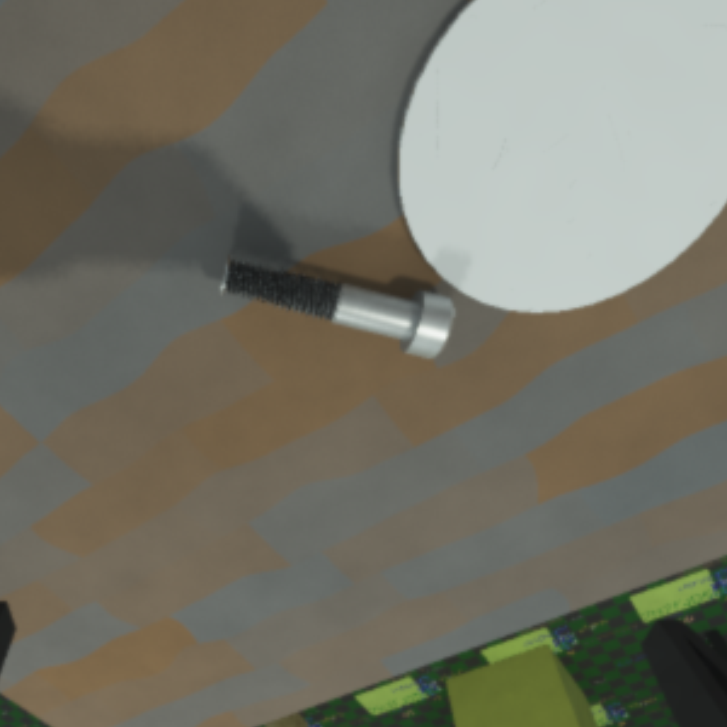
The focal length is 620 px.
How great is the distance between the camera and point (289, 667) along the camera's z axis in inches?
10.88

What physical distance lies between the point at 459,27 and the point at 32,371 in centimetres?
15.8

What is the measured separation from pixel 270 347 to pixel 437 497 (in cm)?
8.7

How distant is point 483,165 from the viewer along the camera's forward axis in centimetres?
17.5

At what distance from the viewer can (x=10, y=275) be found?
7.06 inches

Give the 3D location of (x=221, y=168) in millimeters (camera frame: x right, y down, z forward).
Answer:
(-39, -53, 172)

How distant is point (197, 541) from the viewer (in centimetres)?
23.5

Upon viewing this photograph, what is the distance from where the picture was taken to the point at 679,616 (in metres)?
1.604

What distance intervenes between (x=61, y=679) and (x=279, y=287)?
9.22 inches

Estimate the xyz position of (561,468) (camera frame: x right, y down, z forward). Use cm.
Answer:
(6.9, 3.8, 23.1)

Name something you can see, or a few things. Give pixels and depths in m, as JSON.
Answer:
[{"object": "bolt", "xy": [350, 306], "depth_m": 0.179}, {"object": "coaster", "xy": [582, 119], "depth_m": 0.173}]

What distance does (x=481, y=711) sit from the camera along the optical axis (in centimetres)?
155.9

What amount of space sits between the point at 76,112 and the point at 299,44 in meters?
0.060

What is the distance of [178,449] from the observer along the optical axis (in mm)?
214

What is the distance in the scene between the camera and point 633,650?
1659 mm
